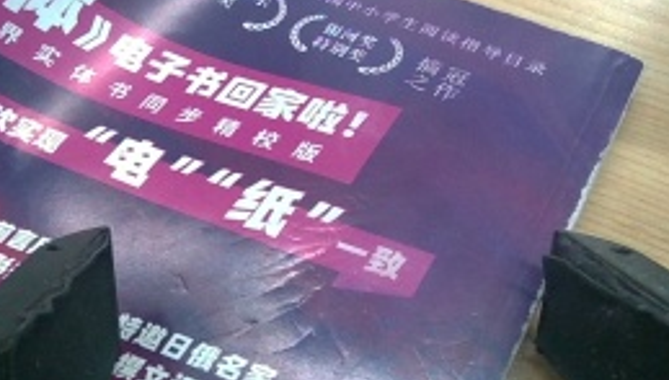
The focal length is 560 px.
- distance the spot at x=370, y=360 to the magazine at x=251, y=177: 4.5cm
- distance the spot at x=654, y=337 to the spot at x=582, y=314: 1.2cm
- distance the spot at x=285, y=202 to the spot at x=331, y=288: 2.1cm
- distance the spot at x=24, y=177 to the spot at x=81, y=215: 1.8cm
